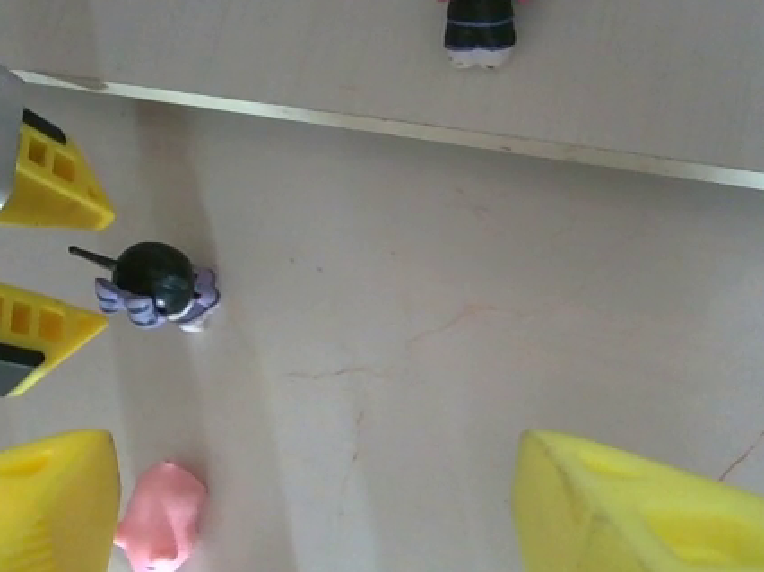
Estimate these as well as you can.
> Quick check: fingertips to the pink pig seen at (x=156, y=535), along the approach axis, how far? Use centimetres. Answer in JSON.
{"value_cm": 12.7}
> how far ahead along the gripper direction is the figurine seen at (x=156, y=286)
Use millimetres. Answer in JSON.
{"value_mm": 177}
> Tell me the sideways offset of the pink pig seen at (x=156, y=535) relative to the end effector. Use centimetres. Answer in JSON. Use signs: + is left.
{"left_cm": 6.4}
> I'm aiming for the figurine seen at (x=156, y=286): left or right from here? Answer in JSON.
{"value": "left"}
